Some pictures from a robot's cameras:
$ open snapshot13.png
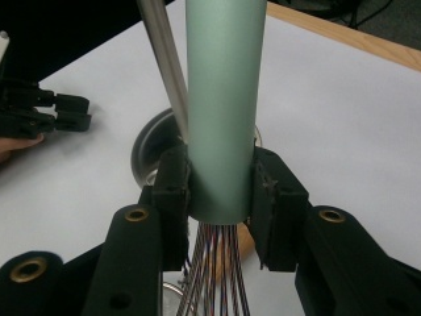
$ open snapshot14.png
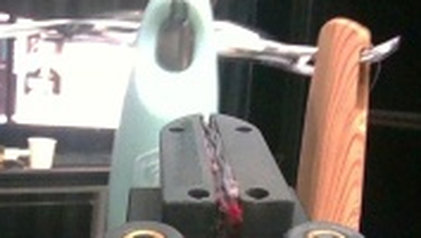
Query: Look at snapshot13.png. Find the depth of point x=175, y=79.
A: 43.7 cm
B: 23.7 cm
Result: B: 23.7 cm
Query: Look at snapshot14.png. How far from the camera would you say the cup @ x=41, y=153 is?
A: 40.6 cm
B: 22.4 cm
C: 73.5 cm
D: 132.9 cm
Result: D: 132.9 cm
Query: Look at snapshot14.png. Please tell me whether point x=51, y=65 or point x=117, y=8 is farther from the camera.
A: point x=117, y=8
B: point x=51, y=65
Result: A: point x=117, y=8
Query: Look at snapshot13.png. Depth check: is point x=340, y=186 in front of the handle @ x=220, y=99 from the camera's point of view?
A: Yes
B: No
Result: B: No
